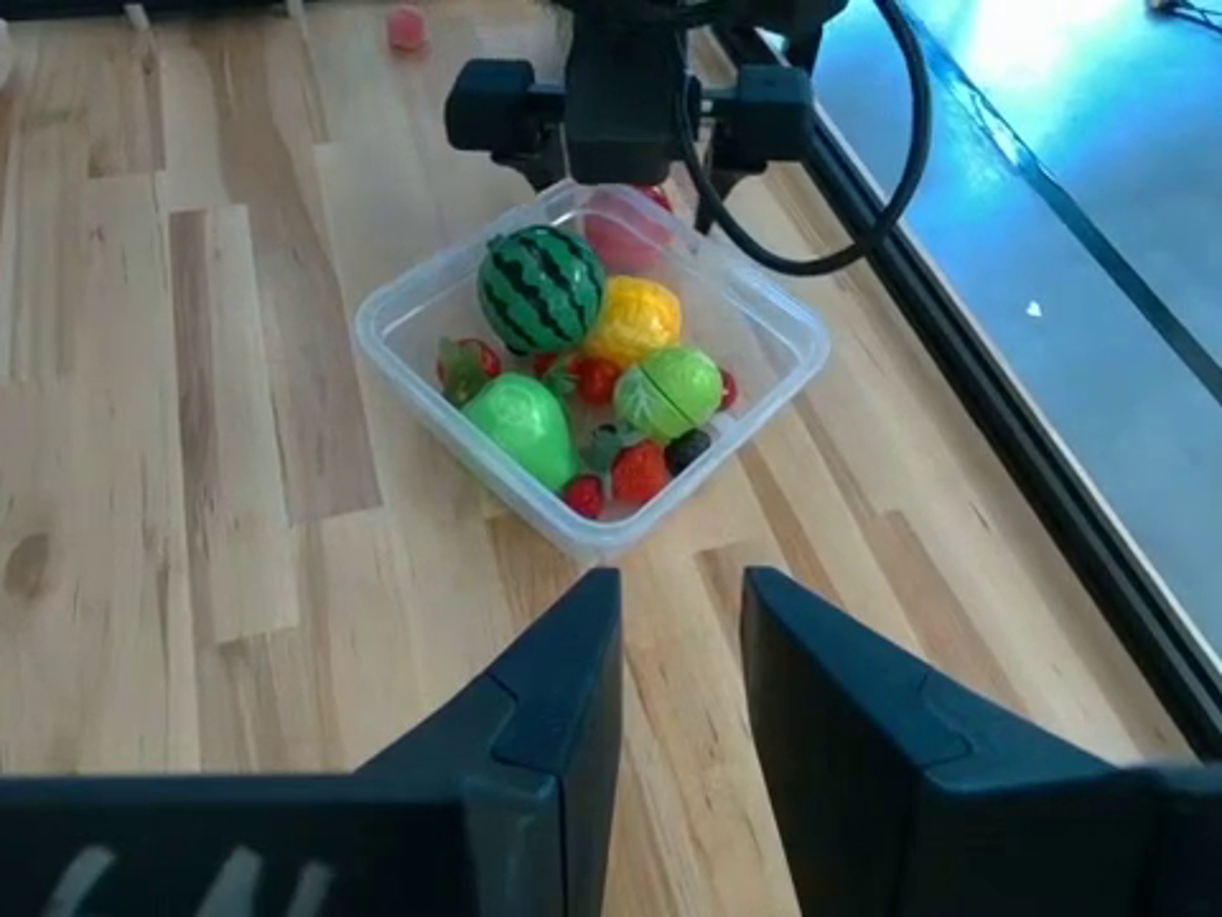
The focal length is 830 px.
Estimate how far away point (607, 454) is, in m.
0.398
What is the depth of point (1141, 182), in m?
2.263
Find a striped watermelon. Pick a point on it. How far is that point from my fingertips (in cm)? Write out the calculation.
Where the fingertips would meet: pixel (683, 603), depth ~ 10.9 cm
Striped watermelon: pixel (538, 271), depth ~ 38.7 cm
Forward = object depth - fingertip depth = 38.7 - 10.9 = 27.8 cm
Right of the fingertips ~ -4.1 cm
Down from the fingertips ~ -10.8 cm
Straight-line distance = sqrt(forward**2 + right**2 + down**2) = sqrt(27.8**2 + (-4.1)**2 + (-10.8)**2) = 30.1 cm
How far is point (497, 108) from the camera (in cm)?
41.1
